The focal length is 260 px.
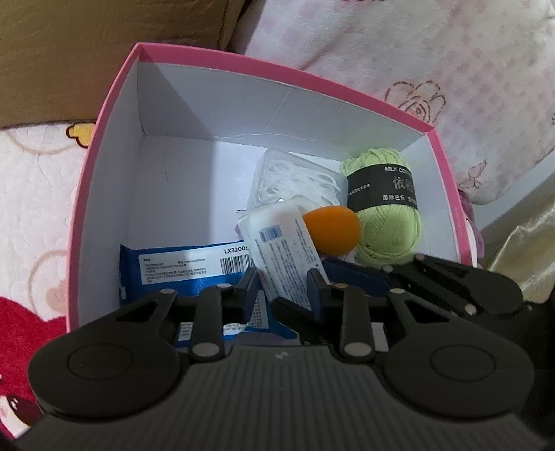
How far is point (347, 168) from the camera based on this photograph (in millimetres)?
275

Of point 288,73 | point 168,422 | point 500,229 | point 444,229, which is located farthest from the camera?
point 500,229

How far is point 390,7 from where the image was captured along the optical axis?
0.149 meters

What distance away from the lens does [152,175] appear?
21.2cm

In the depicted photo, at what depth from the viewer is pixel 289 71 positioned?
0.560 ft

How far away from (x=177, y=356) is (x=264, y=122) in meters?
0.209

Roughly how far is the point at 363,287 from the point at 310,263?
38 mm

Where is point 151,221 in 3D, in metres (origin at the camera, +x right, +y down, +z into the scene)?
(-0.109, 0.006, 0.200)

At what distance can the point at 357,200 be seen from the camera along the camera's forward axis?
24.3 centimetres

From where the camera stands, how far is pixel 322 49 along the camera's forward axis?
7.46 inches

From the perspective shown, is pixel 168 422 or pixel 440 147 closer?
pixel 168 422

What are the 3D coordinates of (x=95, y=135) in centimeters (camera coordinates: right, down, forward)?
(-9.2, -3.9, 10.0)

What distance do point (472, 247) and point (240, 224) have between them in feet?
1.369

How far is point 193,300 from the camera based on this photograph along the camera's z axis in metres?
0.094

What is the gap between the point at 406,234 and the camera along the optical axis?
22.2cm

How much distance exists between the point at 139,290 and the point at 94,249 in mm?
70

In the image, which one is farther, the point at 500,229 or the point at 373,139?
the point at 500,229

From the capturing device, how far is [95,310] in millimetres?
101

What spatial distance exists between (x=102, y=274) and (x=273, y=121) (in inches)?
7.31

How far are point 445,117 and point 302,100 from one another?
0.209 metres

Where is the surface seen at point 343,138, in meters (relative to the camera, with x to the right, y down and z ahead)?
(0.065, -0.078, 0.251)

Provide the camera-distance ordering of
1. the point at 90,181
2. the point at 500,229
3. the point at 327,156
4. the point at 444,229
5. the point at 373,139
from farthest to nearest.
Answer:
the point at 500,229, the point at 327,156, the point at 373,139, the point at 444,229, the point at 90,181

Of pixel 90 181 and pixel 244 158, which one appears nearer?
pixel 90 181
